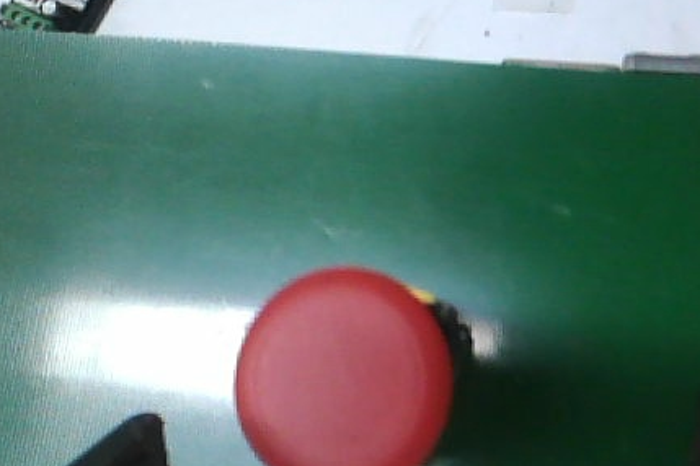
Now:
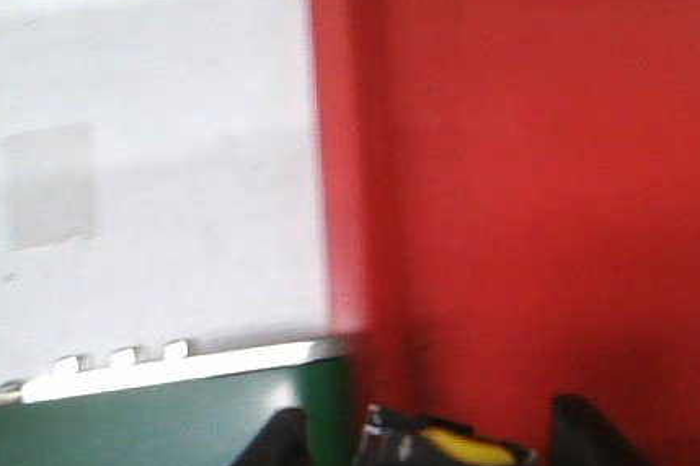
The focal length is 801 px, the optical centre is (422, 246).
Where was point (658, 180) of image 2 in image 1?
out of view
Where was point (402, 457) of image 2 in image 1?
moved
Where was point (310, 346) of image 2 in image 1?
out of view
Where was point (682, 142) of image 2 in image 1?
out of view
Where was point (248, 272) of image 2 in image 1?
out of view
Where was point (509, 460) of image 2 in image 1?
moved
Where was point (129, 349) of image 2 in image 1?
hidden
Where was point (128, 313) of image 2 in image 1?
hidden
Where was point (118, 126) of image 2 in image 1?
out of view
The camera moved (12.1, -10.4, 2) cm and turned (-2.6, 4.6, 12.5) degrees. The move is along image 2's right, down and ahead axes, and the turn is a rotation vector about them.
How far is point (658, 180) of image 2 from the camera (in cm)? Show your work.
Match in image 1: out of view, so can't triangulate
Depth ≈ 27.6 cm
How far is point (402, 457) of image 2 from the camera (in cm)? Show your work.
Match in image 1: it moved, so can't triangulate
Depth ≈ 10.6 cm
